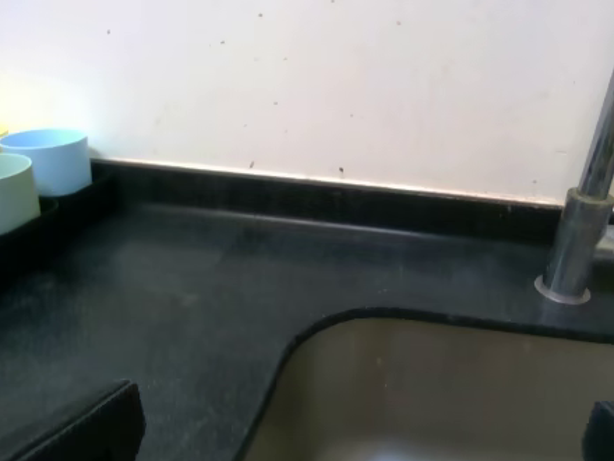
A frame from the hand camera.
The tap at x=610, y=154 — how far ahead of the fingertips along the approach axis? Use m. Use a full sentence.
Along the gripper's pointing direction, the tap at x=610, y=154 lies ahead of the fingertips by 0.272 m.

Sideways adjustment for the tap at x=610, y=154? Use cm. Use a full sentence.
Lining my fingers up with the tap at x=610, y=154 takes a sideways move of 18.1 cm to the right.

